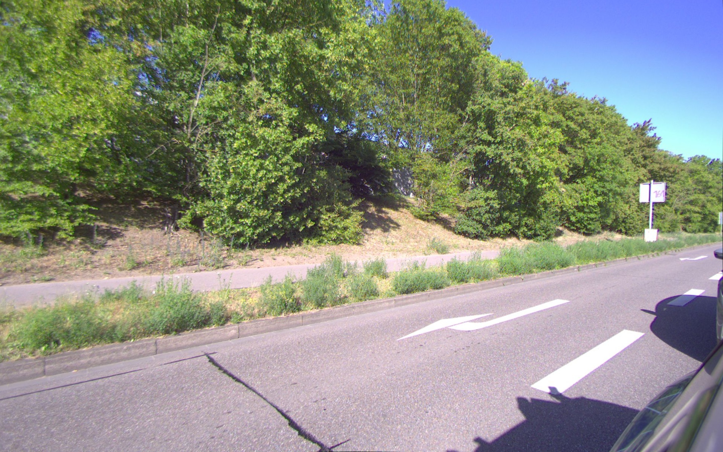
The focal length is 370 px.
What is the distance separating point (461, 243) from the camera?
16505 millimetres

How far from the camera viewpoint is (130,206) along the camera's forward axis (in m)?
10.9

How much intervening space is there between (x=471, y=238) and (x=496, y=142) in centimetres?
479

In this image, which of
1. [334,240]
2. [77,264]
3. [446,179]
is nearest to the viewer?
[77,264]

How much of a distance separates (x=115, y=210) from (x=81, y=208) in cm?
136

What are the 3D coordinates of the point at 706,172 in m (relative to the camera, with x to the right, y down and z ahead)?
(53.32, -7.25, 56.97)

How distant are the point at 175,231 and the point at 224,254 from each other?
177cm

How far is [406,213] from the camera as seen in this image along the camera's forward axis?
730 inches

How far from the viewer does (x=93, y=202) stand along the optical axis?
10.4 meters

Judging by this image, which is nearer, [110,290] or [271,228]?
[110,290]

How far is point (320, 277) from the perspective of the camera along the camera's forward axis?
7006mm

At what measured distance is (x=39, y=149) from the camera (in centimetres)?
789

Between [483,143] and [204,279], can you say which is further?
[483,143]

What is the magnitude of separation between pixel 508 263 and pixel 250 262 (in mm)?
6876

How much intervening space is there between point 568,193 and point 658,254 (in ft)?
17.4

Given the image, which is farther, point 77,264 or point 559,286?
point 559,286

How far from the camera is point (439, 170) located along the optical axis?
71.2 ft

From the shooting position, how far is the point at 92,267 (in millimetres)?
7702

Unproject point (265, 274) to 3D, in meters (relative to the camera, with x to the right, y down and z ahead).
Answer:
(-2.07, 1.16, 8.47)

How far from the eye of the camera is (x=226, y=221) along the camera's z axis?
392 inches

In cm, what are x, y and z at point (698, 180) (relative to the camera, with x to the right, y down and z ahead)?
(5157, -596, 5637)

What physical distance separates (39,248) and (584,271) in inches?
596

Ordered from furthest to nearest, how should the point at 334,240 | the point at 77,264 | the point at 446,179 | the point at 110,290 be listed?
1. the point at 446,179
2. the point at 334,240
3. the point at 77,264
4. the point at 110,290
